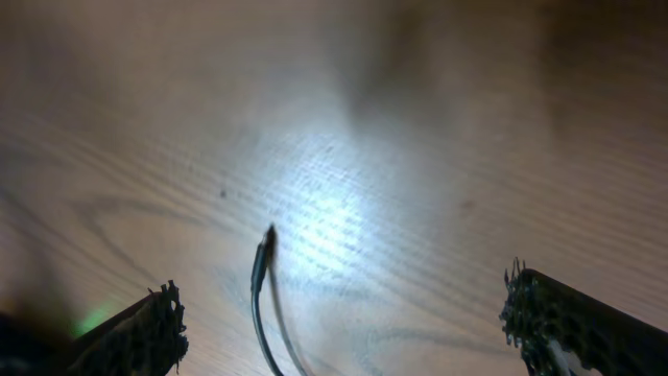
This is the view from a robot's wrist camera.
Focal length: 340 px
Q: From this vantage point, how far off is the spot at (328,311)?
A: 213 mm from the camera.
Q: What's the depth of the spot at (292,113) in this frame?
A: I'd estimate 171 mm.
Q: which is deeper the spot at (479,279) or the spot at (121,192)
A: The spot at (121,192).
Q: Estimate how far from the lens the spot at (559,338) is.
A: Approximately 74 mm.
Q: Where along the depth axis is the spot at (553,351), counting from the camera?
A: Somewhere near 78 mm.
